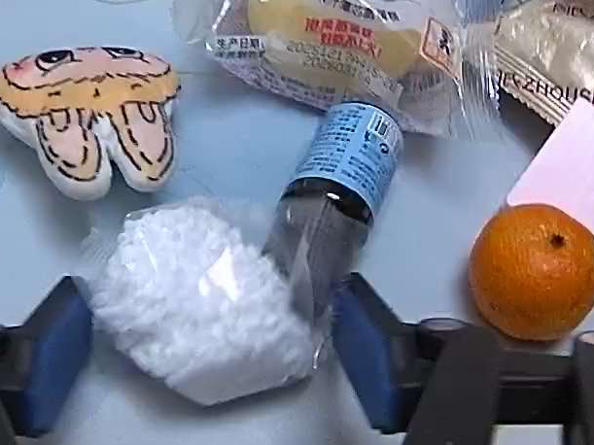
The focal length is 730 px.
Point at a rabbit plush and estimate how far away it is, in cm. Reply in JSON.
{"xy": [88, 119], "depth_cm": 17.8}
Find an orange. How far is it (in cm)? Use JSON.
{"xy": [538, 271], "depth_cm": 16.4}
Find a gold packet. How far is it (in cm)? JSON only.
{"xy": [579, 65], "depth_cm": 21.9}
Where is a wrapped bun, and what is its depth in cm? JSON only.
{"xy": [341, 26], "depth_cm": 20.3}
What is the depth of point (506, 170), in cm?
22.1
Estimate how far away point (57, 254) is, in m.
0.184
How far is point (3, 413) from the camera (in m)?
0.079
